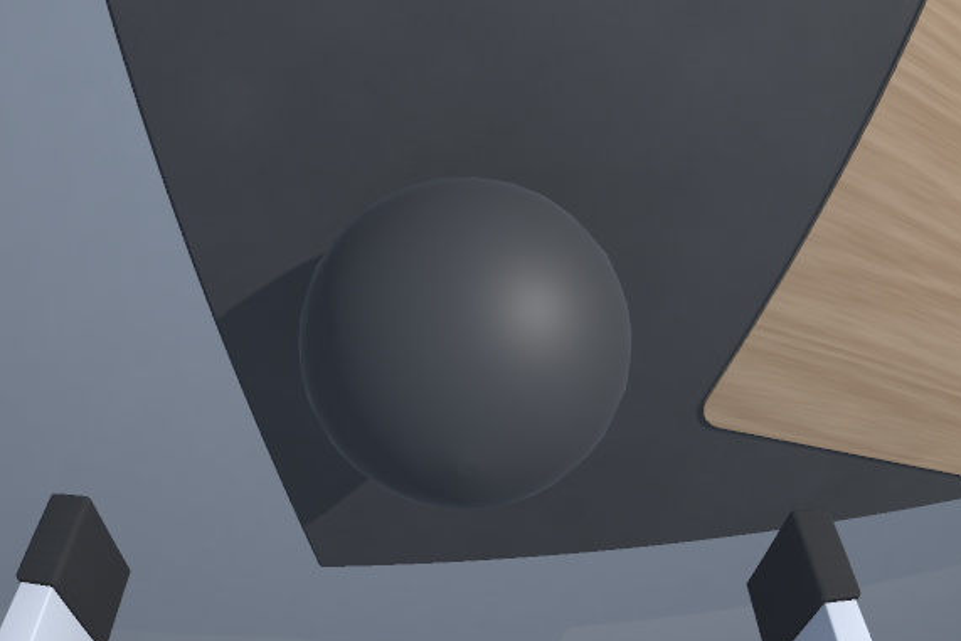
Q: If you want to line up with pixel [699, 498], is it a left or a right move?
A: Right.
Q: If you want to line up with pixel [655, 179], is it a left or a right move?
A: Right.
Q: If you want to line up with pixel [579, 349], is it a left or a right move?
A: Right.
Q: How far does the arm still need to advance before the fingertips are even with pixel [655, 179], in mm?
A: Approx. 82mm.
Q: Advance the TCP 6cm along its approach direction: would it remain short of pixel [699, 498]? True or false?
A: True.
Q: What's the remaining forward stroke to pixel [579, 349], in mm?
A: Approx. 27mm.
